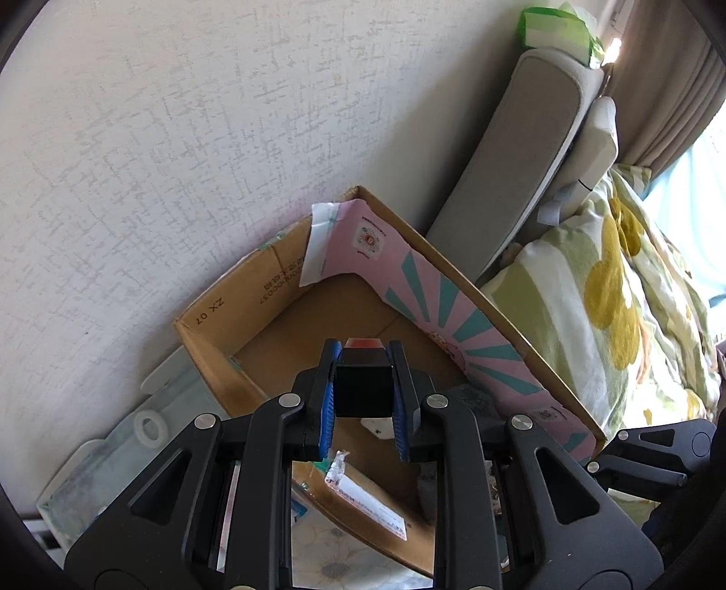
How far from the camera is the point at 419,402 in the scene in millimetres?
80

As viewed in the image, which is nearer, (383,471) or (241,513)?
(241,513)

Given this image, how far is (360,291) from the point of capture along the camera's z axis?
26.9 cm

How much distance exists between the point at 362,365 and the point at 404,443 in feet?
0.109

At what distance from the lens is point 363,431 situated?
22.2 cm

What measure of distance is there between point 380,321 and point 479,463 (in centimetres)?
20.6

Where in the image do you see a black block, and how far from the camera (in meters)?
(363, 390), 0.097 meters

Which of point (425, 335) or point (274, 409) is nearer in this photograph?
point (274, 409)

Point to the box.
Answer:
(254,318)

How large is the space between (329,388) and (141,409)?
248 millimetres

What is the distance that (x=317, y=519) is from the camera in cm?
19.0

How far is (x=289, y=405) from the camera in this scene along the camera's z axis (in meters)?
0.076

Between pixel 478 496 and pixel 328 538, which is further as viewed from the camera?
pixel 328 538

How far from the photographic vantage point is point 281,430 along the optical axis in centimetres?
6.7

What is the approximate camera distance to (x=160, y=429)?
0.647 ft

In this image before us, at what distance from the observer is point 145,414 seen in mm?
198

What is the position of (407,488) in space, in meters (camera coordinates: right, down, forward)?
(0.040, 0.165, 0.203)

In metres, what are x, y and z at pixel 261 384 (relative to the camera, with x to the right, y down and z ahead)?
(-0.086, 0.072, 0.223)

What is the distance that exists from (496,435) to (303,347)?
0.645 feet
